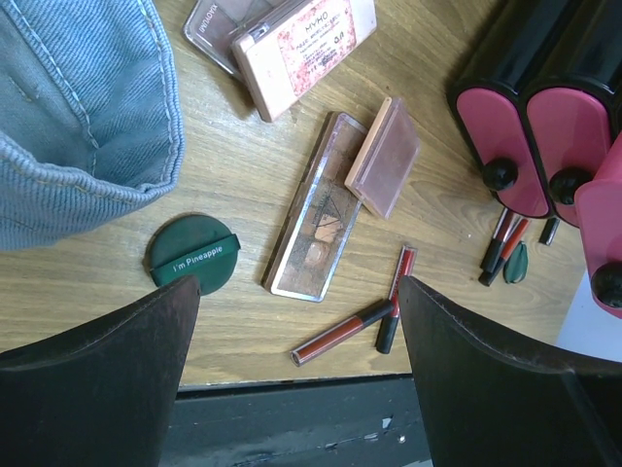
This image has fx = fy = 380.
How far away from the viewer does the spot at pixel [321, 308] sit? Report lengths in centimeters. Close to 30 centimeters.
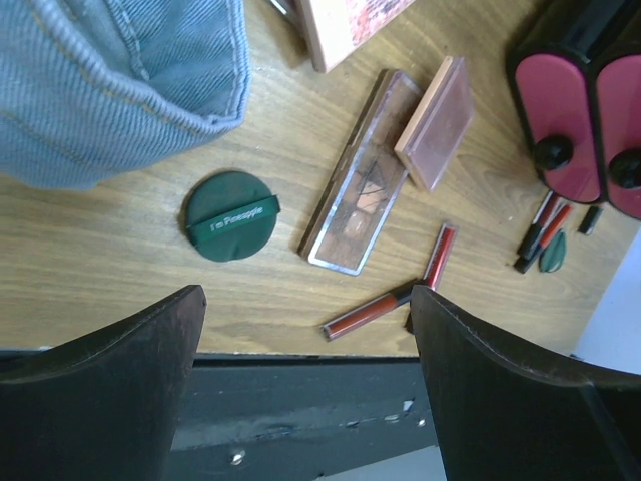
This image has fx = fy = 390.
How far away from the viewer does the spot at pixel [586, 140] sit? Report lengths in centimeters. Close to 31 centimeters.
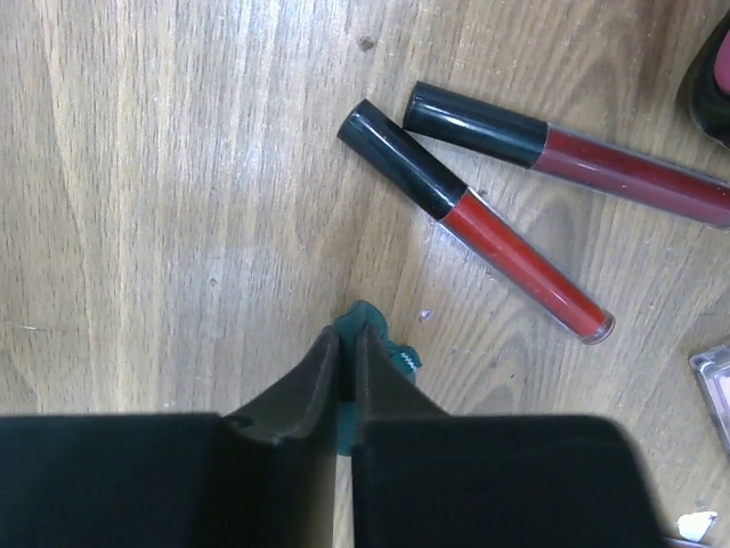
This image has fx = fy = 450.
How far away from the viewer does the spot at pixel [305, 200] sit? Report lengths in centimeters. Close to 14 centimeters.
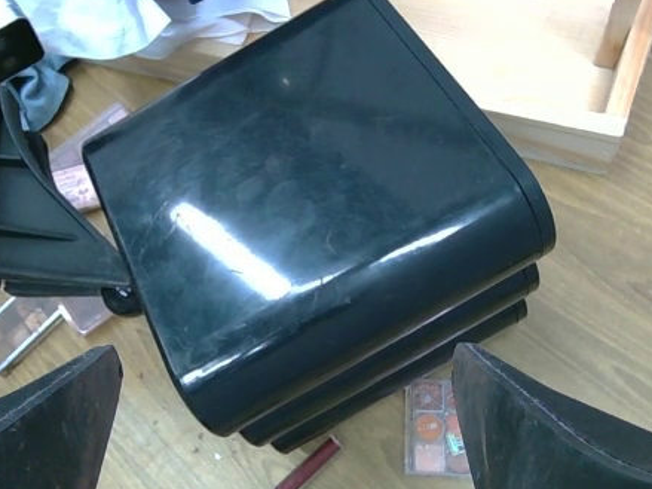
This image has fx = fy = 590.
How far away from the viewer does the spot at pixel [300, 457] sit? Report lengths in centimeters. Close to 41 centimeters.
